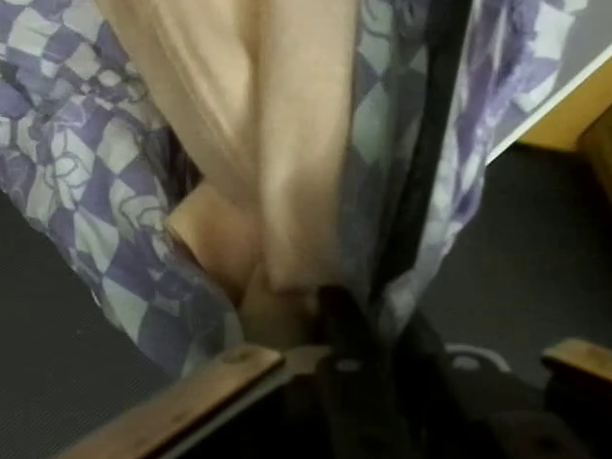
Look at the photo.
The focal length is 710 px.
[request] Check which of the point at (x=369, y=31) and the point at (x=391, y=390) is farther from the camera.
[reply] The point at (x=369, y=31)
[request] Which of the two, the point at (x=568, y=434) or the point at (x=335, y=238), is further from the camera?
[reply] The point at (x=335, y=238)
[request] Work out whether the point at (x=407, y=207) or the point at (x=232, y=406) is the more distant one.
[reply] The point at (x=407, y=207)
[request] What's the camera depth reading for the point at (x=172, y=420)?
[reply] 107 mm
